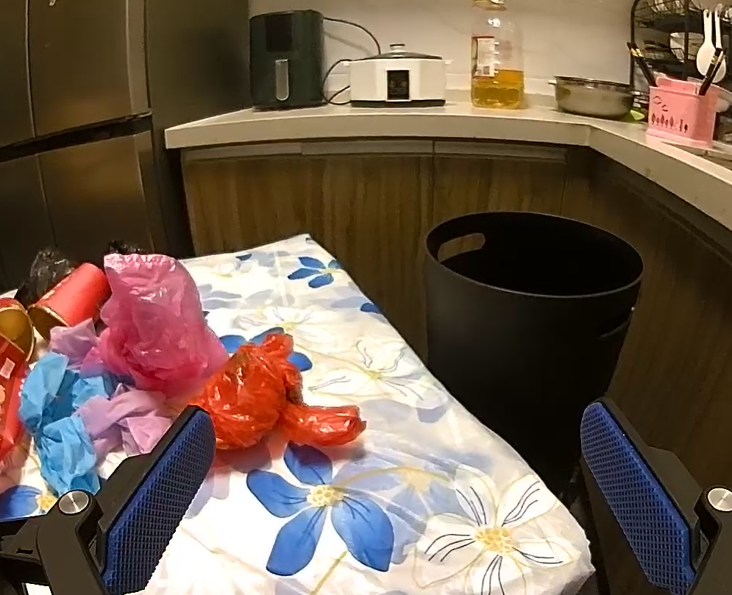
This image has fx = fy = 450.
Input: Taking the point at (x=660, y=389) as the reference, how far behind it is the point at (x=510, y=2) in depth?
Output: 62.3 cm
Input: How far away from the viewer does the point at (x=567, y=516) sit?
Output: 22.9 cm
Input: If you measured straight from the point at (x=519, y=373) to the point at (x=660, y=389) with a ruler, what would you get?
Output: 36.4 cm
Input: how much further is the point at (x=60, y=137) than the point at (x=519, y=373) from the cam
Output: 51.1 cm
Input: Which has more distance from the camera: the point at (x=302, y=425) or the point at (x=641, y=505)?
Output: The point at (x=302, y=425)
Input: The point at (x=60, y=137) to the point at (x=510, y=2), how far?
Output: 139.3 cm
